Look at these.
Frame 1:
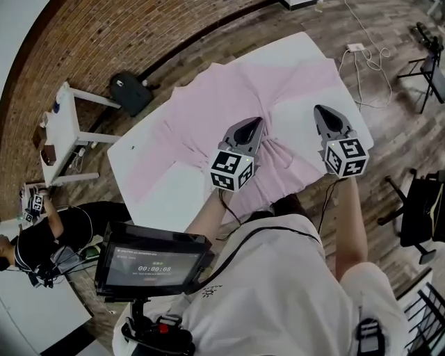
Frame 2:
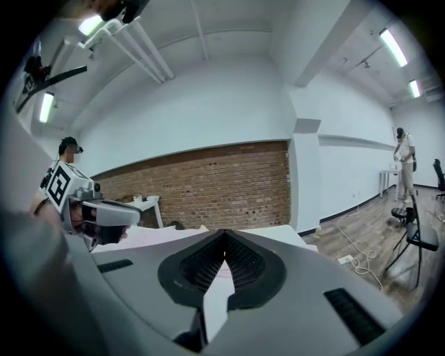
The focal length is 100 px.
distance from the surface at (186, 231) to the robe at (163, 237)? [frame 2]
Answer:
About 12.6 centimetres apart.
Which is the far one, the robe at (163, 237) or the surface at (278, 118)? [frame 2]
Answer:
The more distant is the surface at (278, 118).
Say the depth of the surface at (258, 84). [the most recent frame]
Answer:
Roughly 118.0 centimetres.
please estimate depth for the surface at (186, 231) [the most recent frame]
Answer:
Approximately 52.8 centimetres.
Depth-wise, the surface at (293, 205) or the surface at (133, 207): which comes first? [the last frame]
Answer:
Pretty sure it's the surface at (133, 207).
